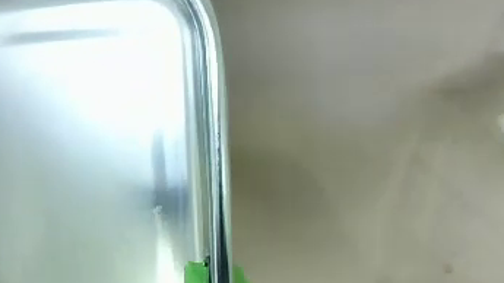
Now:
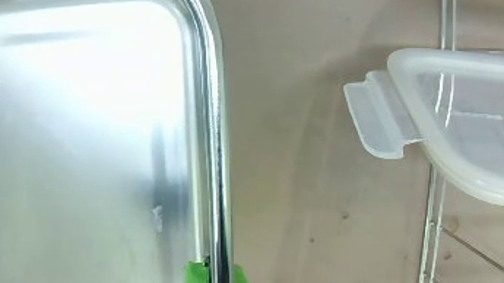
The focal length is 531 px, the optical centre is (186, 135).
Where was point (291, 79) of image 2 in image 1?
[397, 94]
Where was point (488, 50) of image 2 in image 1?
out of view
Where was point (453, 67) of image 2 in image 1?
out of view
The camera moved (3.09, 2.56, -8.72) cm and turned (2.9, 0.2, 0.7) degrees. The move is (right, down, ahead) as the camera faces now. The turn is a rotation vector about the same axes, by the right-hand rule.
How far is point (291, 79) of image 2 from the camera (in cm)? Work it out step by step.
In image 1: (397, 94)
Lens distortion: too large to triangulate
Depth by eye ≈ 31.5 cm
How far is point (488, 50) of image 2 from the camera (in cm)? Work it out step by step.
In image 1: out of view, so can't triangulate
Depth by eye ≈ 30.1 cm
